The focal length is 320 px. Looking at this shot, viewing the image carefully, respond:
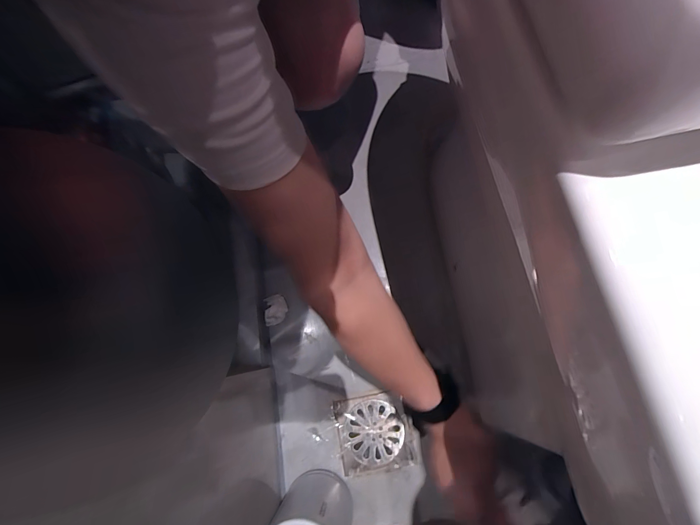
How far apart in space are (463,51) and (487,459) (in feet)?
1.30

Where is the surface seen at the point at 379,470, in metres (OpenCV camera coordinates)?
(0.042, 0.295, 0.458)

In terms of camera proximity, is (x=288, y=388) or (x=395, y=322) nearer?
(x=395, y=322)

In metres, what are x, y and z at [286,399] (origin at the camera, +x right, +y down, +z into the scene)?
(-0.095, 0.205, 0.484)

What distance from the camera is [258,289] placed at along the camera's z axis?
1.653ft

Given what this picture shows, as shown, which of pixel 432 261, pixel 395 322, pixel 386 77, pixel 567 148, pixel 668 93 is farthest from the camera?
pixel 386 77

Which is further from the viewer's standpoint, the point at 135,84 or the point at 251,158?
the point at 251,158

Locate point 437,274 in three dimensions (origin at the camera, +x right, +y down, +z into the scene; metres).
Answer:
(0.143, 0.019, 0.530)

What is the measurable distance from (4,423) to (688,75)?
333mm

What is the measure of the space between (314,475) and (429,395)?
0.24 m

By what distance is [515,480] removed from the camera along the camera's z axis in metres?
0.37

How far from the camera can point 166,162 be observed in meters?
0.48

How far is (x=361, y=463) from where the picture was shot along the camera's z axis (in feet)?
1.51

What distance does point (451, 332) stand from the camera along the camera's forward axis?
0.49m

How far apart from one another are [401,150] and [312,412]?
18.10 inches

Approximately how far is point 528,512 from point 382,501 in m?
0.19

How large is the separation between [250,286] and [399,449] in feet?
1.06

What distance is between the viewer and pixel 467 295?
1.502 feet

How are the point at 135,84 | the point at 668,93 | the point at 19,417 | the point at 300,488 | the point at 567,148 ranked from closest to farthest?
the point at 668,93
the point at 567,148
the point at 135,84
the point at 19,417
the point at 300,488

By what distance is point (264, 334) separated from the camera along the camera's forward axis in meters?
0.50

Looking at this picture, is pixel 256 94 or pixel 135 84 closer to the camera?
pixel 135 84

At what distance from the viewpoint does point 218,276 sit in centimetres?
50.7

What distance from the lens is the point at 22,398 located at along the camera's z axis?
0.20 metres
